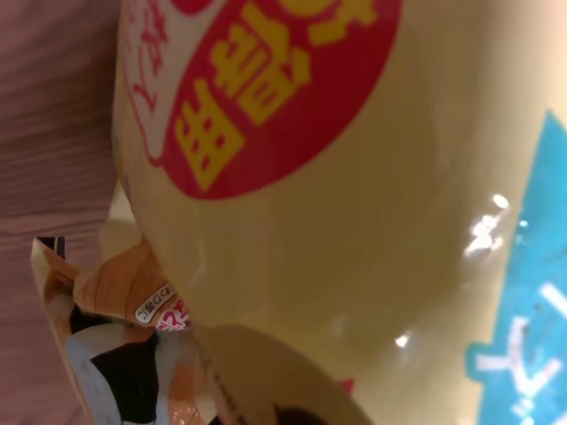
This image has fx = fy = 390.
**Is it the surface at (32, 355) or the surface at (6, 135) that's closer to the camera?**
The surface at (6, 135)

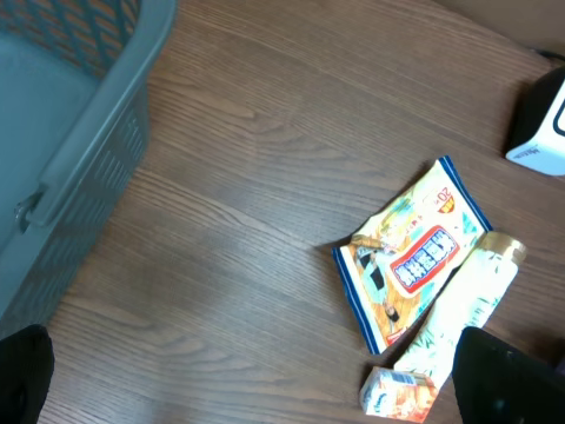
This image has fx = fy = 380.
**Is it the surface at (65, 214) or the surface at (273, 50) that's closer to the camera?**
The surface at (65, 214)

